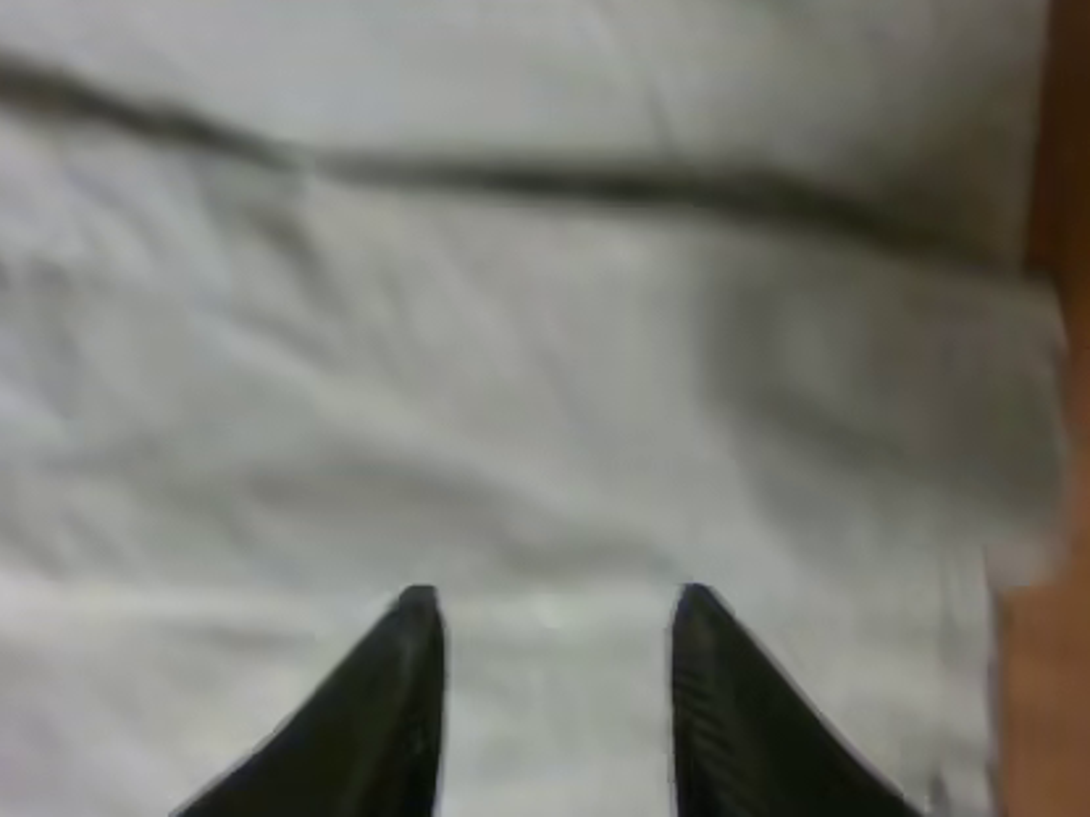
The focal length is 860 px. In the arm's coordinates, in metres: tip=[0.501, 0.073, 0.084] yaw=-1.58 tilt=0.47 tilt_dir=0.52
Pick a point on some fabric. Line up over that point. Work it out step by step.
Fabric: at (190, 374)
Where the gripper would land: (668, 490)
Gap right in the picture: about -0.121 m
Gap up in the picture: about 0.023 m
Picture right, in the arm's axes = (cos(yaw), sin(yaw)) = (cos(-1.58), sin(-1.58)) = (-0.009, -1.000)
Picture up, in the arm's axes = (-sin(yaw), cos(yaw)) = (1.000, -0.009)
Move = gap right * picture right + gap up * picture up = -0.121 * (-0.009, -1.000) + 0.023 * (1.000, -0.009) = (0.024, 0.121) m
New position = tip + move = (0.501, 0.073) + (0.024, 0.121) = (0.525, 0.194) m
Distance to move = sqrt(0.024^2 + 0.121^2) = 0.123 m
Already lined up (within 0.02 m)? 0.123 >= 0.02, so no
